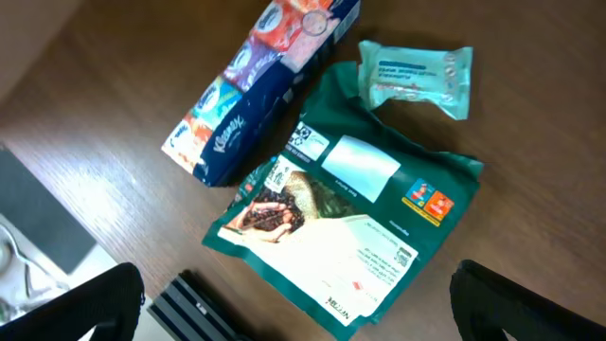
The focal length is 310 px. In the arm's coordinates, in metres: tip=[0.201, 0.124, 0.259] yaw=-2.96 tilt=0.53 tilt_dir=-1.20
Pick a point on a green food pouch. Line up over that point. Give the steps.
Green food pouch: pixel (337, 223)
Spot straight below the gripper: (325, 220)
Gap right in the picture: about 0.012 m
Gap up in the picture: about -0.001 m
Picture right, in the arm's axes = (cos(yaw), sin(yaw)) = (cos(-2.96), sin(-2.96)) = (-0.984, -0.181)
Picture up, in the arm's axes = (-sin(yaw), cos(yaw)) = (0.181, -0.984)
Move = gap right * picture right + gap up * picture up = 0.012 * (-0.984, -0.181) + (-0.001) * (0.181, -0.984) = (-0.012, -0.001) m
New position = tip + move = (0.201, 0.124) + (-0.012, -0.001) = (0.189, 0.123) m
Distance to move = sqrt((-0.012)^2 + (-0.001)^2) = 0.012 m
Lined up already (within 0.02 m)? 0.012 < 0.02, so yes
